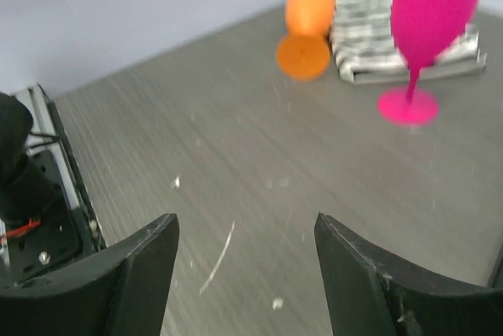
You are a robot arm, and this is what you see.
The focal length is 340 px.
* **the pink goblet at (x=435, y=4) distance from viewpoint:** 12.0in
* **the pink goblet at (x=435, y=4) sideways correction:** Right: 6.8in
